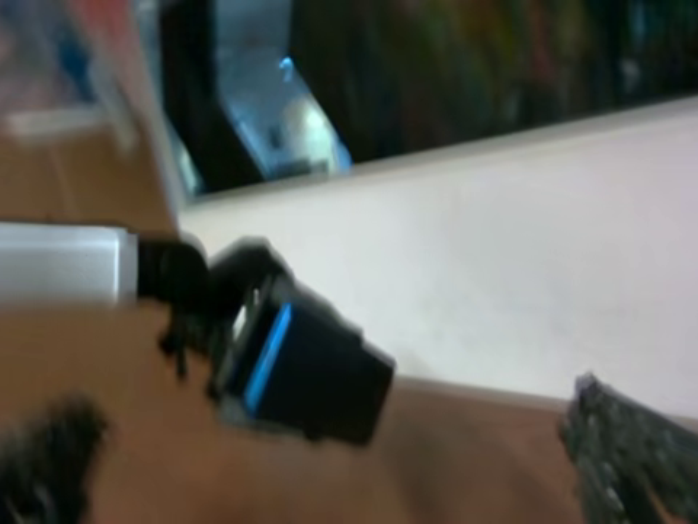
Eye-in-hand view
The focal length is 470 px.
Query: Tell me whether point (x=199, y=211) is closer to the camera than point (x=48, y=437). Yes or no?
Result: no
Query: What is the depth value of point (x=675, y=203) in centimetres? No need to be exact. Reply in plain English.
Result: It's 53 cm away.
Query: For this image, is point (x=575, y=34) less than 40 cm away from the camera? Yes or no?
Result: no
